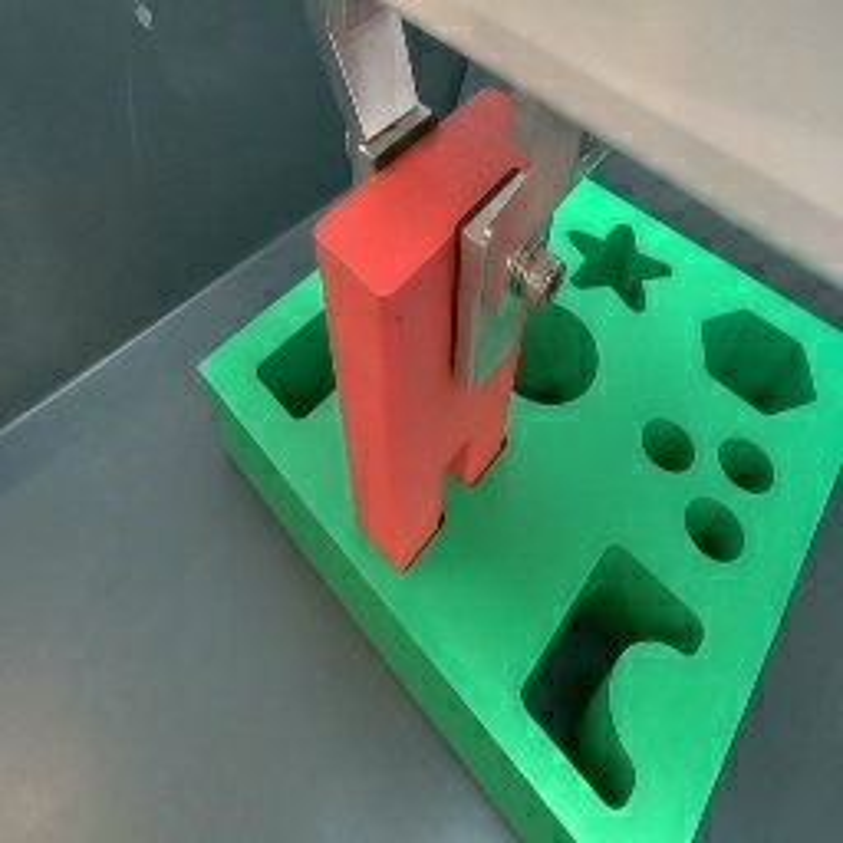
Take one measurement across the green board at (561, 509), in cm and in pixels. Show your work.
Actual size ≈ 24.4 cm
Edges: (378, 650), (812, 317)
Apparent size = √((812 − 378)² + (650 − 317)²) = 547 px
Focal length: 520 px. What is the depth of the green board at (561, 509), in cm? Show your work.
Depth = focal length × actual size / apparent size = 520 × 24.4 / 547 = 23.2 cm
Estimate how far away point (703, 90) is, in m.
0.065
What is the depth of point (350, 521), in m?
0.200
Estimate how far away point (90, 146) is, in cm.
27.1
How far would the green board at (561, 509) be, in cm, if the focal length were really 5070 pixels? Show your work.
Depth = focal length × actual size / apparent size = 5070 × 24.4 / 547 = 226.2 cm
